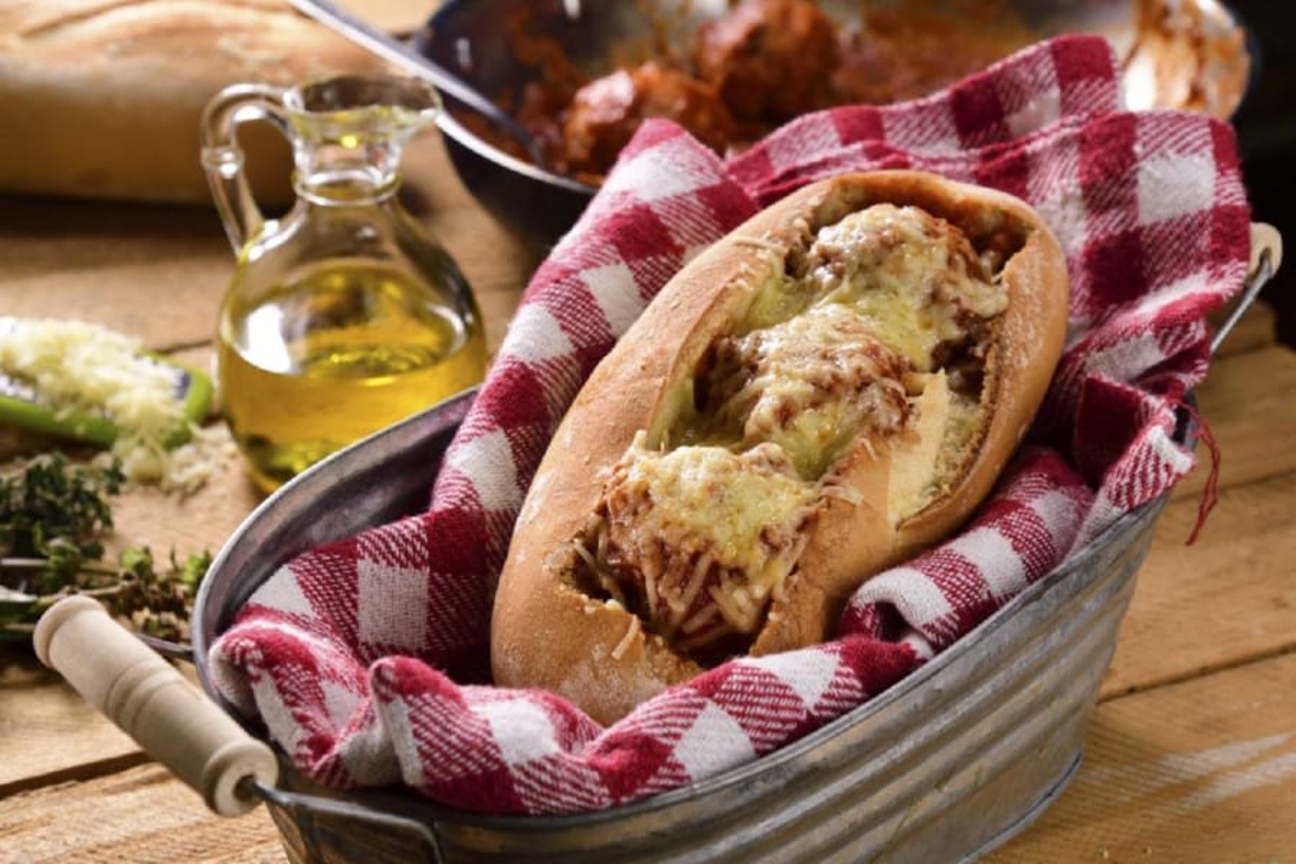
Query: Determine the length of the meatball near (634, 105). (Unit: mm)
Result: Around 58 millimetres.
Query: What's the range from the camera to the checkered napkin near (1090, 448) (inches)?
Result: Around 28.2 inches.
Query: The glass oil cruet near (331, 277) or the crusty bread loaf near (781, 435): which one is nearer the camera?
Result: The crusty bread loaf.
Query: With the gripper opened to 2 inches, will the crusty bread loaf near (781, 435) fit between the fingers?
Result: No.
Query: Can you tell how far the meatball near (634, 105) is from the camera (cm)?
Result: Around 96.8 centimetres.
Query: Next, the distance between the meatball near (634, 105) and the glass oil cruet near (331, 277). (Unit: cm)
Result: Around 16.7 centimetres.
